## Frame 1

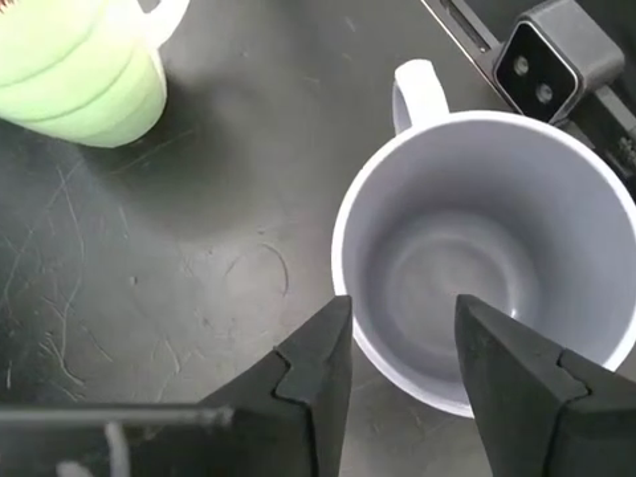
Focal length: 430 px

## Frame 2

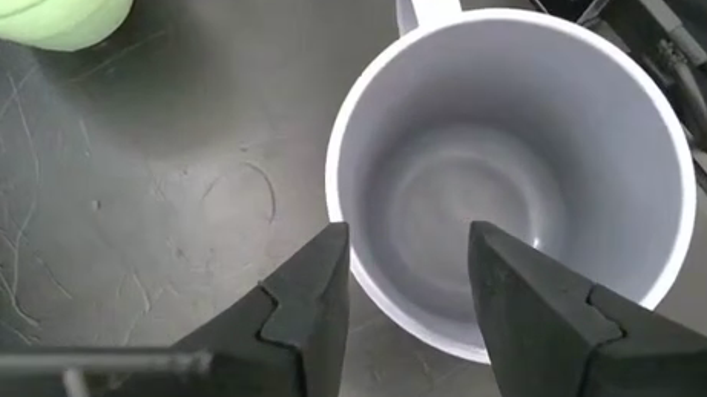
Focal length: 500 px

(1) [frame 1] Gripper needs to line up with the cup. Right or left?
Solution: right
